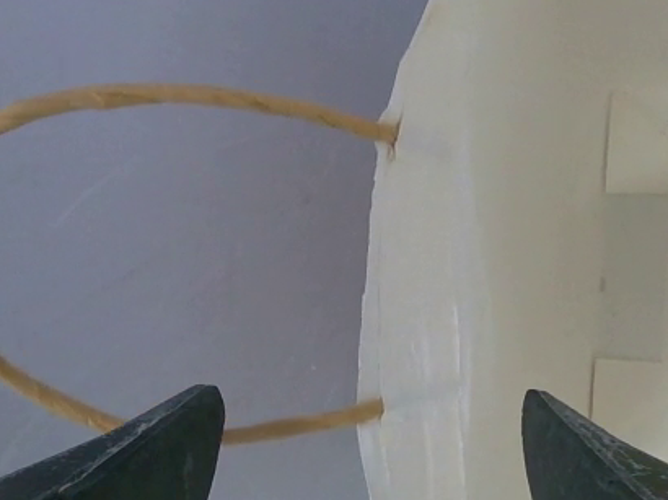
To reach the cream paper bag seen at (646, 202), the hand has to go right.
Along where the gripper points, the separation between its tips and the cream paper bag is 255 mm.
